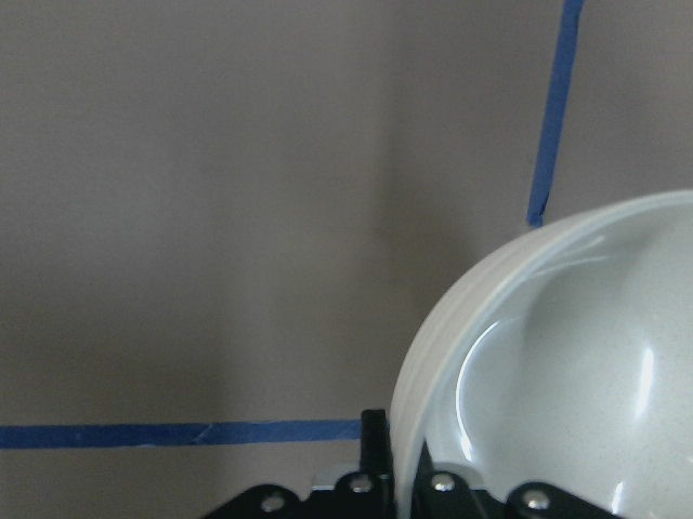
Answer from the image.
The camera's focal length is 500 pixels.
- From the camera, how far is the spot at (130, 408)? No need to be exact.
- ~204 millimeters
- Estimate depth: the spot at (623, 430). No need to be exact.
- ~208 millimeters
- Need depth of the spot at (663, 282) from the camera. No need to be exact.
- ~192 millimeters
